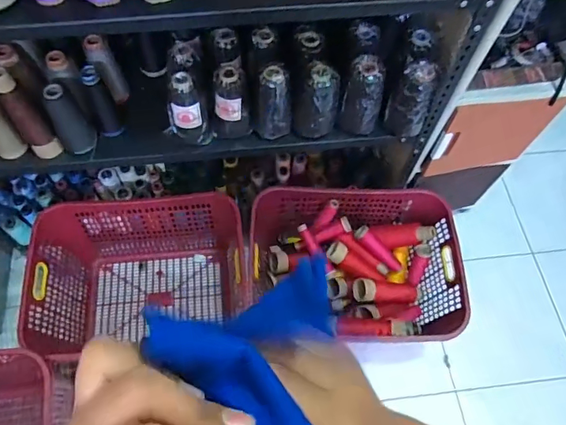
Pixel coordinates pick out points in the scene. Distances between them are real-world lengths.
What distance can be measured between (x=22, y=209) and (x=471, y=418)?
1394 millimetres

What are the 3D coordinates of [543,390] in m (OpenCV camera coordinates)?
(0.730, 0.501, 1.266)

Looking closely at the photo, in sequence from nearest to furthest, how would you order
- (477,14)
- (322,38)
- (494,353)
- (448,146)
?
(477,14) < (322,38) < (448,146) < (494,353)

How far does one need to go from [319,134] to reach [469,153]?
60.7 cm

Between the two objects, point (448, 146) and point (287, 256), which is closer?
point (448, 146)

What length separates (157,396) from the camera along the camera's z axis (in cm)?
16.1

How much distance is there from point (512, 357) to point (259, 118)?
112.8 cm

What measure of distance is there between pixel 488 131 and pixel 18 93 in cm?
120.3

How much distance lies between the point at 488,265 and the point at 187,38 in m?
1.199

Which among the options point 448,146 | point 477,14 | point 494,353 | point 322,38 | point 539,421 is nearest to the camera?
point 477,14

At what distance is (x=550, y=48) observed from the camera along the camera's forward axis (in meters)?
0.991

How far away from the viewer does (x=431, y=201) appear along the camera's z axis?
1.263 m

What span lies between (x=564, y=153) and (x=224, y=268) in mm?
1323

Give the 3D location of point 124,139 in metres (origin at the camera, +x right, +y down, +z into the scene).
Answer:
(-0.392, -0.180, 1.072)

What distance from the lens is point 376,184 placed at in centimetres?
142.8

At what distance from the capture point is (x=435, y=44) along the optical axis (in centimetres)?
98.7

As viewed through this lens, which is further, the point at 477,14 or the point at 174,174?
the point at 174,174

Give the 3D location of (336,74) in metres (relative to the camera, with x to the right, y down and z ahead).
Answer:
(0.108, -0.284, 0.910)

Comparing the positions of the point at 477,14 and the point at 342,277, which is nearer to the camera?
the point at 477,14

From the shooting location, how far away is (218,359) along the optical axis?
17.6 cm

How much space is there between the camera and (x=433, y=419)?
128.4cm

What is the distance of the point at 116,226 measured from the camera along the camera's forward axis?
4.167ft

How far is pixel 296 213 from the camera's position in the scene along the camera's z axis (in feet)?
4.278
